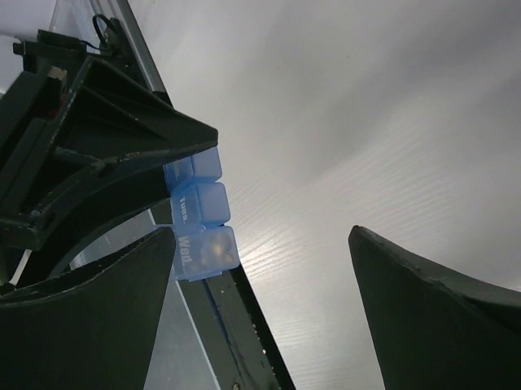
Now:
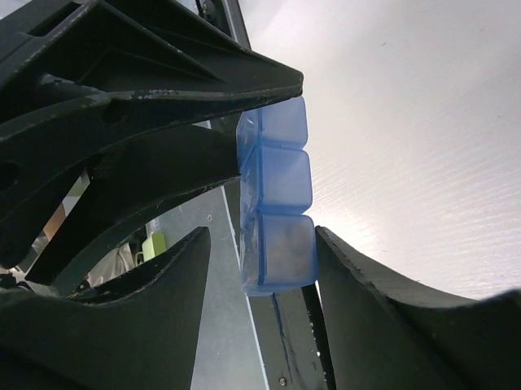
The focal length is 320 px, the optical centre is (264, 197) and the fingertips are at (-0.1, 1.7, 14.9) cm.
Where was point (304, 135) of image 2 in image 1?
[220, 171]
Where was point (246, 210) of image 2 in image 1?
[182, 224]
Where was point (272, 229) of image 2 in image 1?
[202, 237]
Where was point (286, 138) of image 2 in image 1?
[208, 175]
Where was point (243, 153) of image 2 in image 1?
[174, 182]
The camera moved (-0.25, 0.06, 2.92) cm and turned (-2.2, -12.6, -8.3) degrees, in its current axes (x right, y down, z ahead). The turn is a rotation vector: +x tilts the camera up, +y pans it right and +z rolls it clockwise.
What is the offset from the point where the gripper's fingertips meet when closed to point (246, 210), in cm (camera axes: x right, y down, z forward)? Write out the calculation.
In image 1: (182, 224)
Lens distortion: small
Without the rotation = (182, 224) rotated by (2.2, 12.6, 8.3) degrees = (252, 204)
Disparity in x = 252 - 246 = 6 px, too small to triangulate
Depth by eye ≈ 14.3 cm
Right of the camera = (x - centre x) × depth / focal length = (246 - 264) × 14.3 / 320 = -0.8 cm
Down from the camera = (y - centre y) × depth / focal length = (210 - 197) × 14.3 / 320 = 0.6 cm
From the fingertips = (right, down, depth) - fingertips = (-0.8, 0.6, 14.3) - (-0.1, 1.7, 14.9) = (-0.7, -1.1, -0.6) cm
Between the fingers? maybe
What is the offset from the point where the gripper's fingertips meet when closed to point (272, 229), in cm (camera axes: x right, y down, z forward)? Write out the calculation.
In image 1: (202, 237)
Lens distortion: small
Without the rotation = (202, 237) rotated by (2.2, 12.6, 8.3) degrees = (269, 220)
Disparity in y = 220 - 229 = -9 px, too small to triangulate
Depth by eye ≈ 12.7 cm
Right of the camera = (x - centre x) × depth / focal length = (272 - 264) × 12.7 / 320 = 0.3 cm
Down from the camera = (y - centre y) × depth / focal length = (229 - 197) × 12.7 / 320 = 1.3 cm
From the fingertips = (right, down, depth) - fingertips = (0.3, 1.3, 12.7) - (-0.1, 1.7, 14.9) = (0.4, -0.4, -2.2) cm
Between the fingers? no
